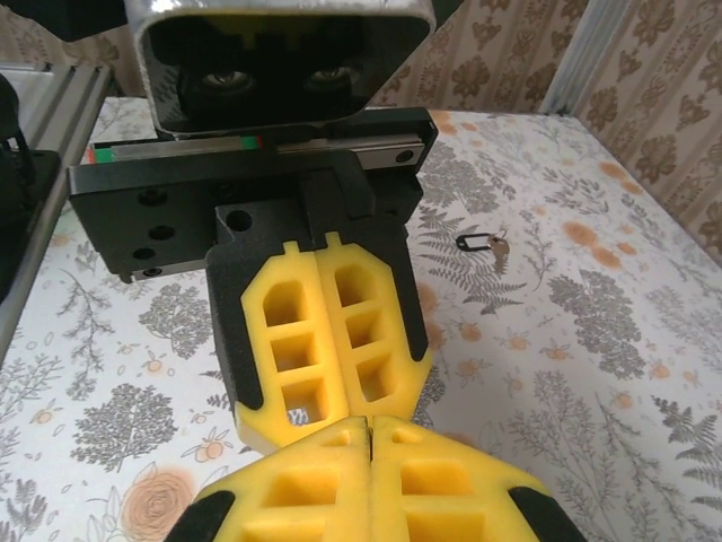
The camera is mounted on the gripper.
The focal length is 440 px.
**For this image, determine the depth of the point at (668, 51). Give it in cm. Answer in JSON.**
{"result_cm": 60.1}

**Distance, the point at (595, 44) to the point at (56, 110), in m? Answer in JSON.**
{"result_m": 0.784}

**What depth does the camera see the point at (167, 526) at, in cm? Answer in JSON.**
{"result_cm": 25.8}

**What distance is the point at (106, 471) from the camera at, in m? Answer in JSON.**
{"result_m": 0.273}

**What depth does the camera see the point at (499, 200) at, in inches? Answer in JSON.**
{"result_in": 21.0}

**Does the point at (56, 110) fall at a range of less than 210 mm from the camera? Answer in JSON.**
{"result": false}

